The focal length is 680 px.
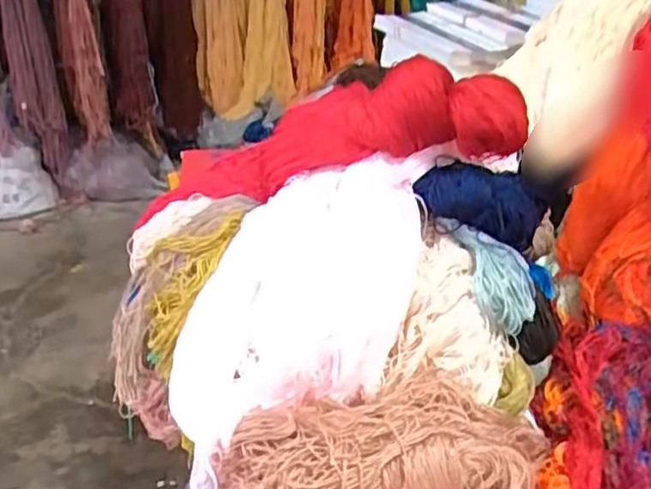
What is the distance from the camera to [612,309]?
2.091 ft

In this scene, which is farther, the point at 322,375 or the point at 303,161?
the point at 303,161

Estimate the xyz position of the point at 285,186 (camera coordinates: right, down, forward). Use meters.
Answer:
(-0.036, -0.052, 0.607)

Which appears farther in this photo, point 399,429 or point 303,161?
point 303,161

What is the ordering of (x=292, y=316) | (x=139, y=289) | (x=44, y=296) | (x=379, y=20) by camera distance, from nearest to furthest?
1. (x=292, y=316)
2. (x=139, y=289)
3. (x=379, y=20)
4. (x=44, y=296)

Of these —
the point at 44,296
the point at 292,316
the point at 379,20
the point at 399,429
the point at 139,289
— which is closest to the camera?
the point at 399,429

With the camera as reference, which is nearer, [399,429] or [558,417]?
[399,429]

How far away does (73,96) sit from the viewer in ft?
7.733

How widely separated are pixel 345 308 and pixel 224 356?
109 mm

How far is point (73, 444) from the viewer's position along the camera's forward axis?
145.7cm

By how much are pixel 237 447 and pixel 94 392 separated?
1210 millimetres

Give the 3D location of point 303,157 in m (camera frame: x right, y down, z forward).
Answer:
(-0.020, -0.076, 0.595)

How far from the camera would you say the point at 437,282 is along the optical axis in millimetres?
553

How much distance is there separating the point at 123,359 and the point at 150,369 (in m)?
0.031

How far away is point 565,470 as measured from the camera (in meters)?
0.528

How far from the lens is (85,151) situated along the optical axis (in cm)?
247.4

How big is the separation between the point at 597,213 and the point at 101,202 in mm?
2173

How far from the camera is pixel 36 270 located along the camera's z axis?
2.098 m

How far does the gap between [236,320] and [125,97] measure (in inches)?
80.35

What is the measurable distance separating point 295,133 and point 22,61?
1.909 metres

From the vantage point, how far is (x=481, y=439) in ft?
1.669

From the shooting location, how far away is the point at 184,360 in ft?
1.911

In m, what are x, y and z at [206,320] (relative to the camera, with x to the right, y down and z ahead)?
(-0.100, 0.064, 0.574)
